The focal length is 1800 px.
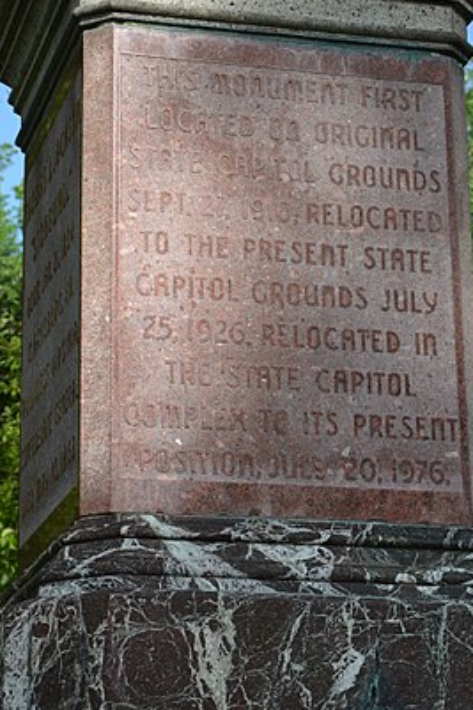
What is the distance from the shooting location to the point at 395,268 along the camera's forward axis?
575cm

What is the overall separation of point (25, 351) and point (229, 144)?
146cm

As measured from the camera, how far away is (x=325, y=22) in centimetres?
584

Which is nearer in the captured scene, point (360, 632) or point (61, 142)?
point (360, 632)

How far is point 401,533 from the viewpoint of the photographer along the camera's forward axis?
5.41 metres

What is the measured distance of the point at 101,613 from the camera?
16.0ft

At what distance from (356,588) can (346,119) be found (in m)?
1.57

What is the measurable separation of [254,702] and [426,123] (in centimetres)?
206

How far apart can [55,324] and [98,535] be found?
3.59 ft

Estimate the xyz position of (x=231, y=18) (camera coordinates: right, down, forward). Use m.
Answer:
(-0.02, -1.08, 5.74)

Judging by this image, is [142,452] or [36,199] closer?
[142,452]

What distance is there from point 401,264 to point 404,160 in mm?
358

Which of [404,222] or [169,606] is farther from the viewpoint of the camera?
[404,222]

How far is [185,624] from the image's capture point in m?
4.92

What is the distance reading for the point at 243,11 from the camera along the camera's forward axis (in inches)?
227

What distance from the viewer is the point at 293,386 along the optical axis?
18.1 ft

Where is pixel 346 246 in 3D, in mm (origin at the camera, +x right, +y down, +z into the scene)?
(347, -342, 5697)

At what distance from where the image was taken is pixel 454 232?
19.2 feet

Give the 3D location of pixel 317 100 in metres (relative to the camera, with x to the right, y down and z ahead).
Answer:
(0.26, -0.82, 5.80)

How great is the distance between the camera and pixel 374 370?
5.63m

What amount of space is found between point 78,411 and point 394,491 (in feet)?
3.26
